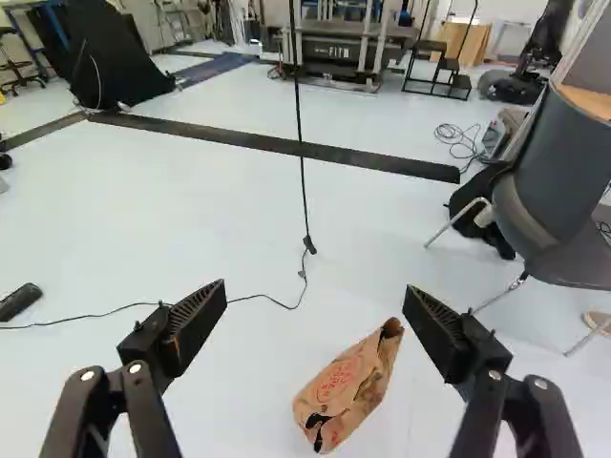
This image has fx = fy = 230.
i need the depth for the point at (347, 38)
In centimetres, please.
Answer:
289.2 centimetres.
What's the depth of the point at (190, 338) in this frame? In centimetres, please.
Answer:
13.2 centimetres.
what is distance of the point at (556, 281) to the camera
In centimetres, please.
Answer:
65.8 centimetres.
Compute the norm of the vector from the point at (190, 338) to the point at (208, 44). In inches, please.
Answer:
292.1 inches.
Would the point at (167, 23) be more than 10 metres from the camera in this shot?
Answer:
No.
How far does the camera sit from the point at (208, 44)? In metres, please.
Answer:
5.376 metres.
